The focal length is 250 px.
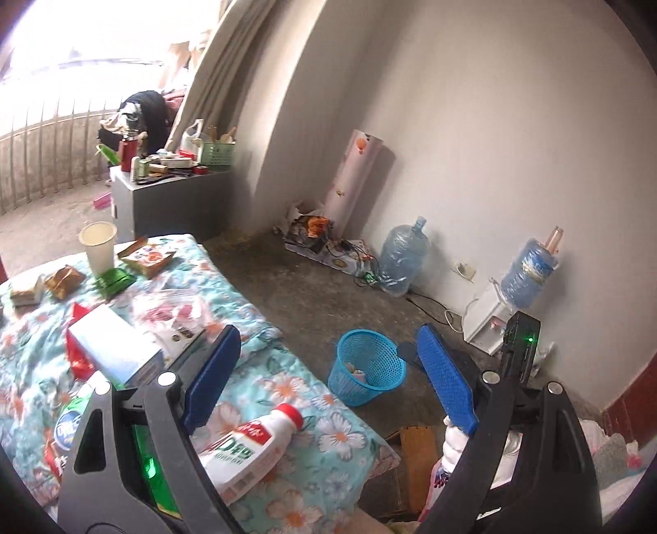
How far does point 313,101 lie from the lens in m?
1.250

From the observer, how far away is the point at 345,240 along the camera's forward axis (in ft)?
5.368

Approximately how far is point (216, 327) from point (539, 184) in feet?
5.710

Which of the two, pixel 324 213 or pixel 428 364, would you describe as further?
pixel 324 213

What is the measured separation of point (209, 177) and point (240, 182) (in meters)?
0.265

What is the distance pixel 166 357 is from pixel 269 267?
1102mm

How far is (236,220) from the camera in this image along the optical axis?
4.725ft

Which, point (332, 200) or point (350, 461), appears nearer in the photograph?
point (350, 461)

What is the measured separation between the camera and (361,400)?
0.776m

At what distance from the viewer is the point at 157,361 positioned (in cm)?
21.1

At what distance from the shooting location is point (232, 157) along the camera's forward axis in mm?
1303

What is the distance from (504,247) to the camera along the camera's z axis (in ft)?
4.394

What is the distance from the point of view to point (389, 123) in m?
1.429

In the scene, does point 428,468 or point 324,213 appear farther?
point 324,213

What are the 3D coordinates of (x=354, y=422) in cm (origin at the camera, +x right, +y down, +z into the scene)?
(3.4, 23.3, 31.2)

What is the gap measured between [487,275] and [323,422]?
5.127 feet

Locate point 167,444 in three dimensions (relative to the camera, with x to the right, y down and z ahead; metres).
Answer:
(-0.043, 0.048, 0.042)
